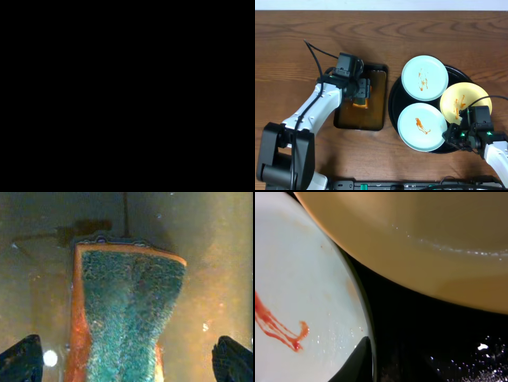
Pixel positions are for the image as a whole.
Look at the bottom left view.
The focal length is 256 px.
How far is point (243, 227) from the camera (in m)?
0.16
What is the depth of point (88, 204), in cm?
14.0
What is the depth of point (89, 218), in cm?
14.1
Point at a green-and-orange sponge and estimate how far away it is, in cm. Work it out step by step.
Location: (126, 298)
Opposite edges: (71, 316), (165, 324)
Size in the image = sqrt((165 - 71)^2 + (324 - 316)^2) = 94 px
Real size ≈ 4.6 cm
Distance from the camera = focal length * real size / size in the image = 256 * 4.6 / 94 = 12.5 cm
